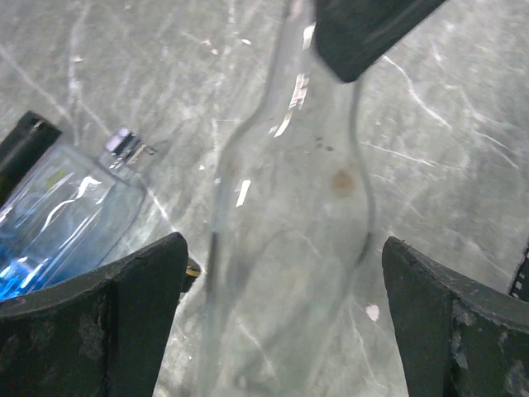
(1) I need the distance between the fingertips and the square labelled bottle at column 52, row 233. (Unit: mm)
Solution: about 195 mm
